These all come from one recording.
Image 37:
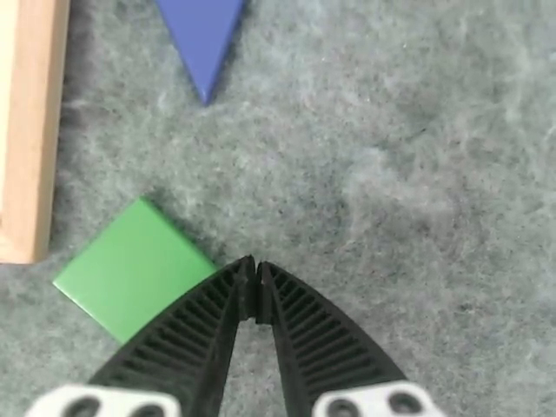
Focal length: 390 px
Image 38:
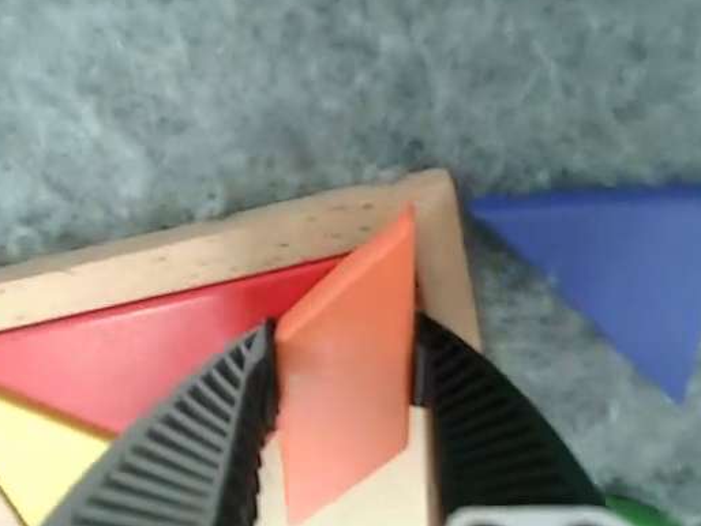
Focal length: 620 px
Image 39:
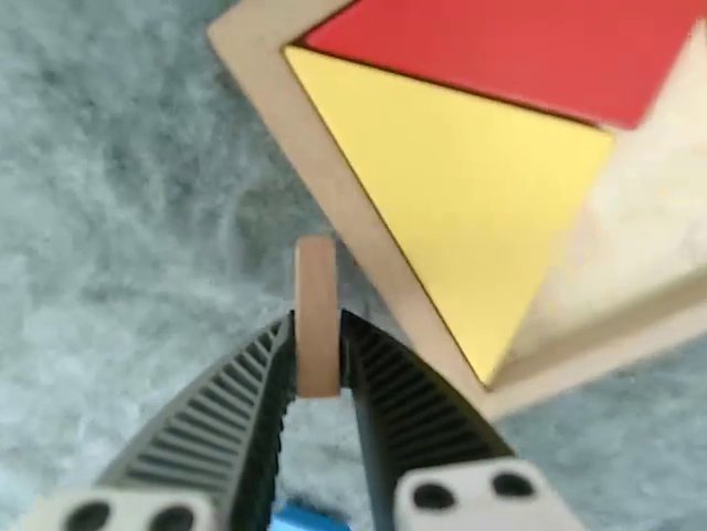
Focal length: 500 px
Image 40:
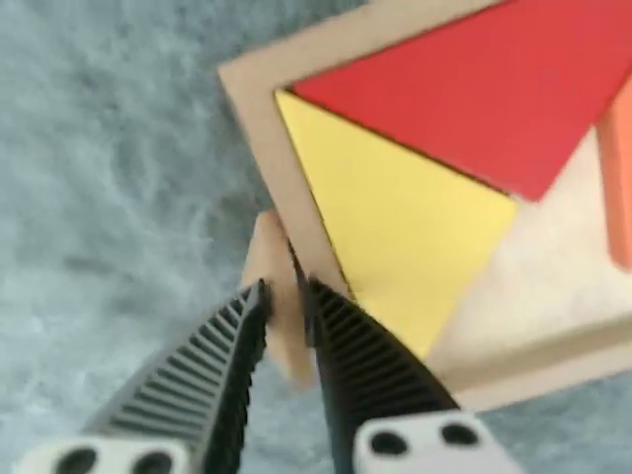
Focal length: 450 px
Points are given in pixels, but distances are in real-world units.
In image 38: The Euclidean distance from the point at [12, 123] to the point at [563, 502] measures 0.104 meters.
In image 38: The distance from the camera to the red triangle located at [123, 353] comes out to 0.123 meters.
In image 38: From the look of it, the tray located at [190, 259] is 0.111 meters from the camera.
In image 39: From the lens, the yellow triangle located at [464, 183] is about 0.097 meters away.
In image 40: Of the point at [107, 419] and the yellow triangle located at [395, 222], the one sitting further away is the yellow triangle located at [395, 222].
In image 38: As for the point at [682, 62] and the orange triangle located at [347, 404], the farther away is the orange triangle located at [347, 404].
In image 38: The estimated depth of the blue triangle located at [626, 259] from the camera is 0.106 meters.
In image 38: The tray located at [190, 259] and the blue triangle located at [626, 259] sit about 0.075 meters from each other.
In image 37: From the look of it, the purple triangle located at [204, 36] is 0.116 meters from the camera.
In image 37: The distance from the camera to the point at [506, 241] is 0.139 meters.
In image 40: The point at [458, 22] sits 0.089 meters from the camera.
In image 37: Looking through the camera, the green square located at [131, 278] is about 0.114 meters away.
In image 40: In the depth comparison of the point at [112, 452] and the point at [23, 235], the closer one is the point at [112, 452].
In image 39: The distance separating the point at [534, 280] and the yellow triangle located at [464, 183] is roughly 0.029 meters.
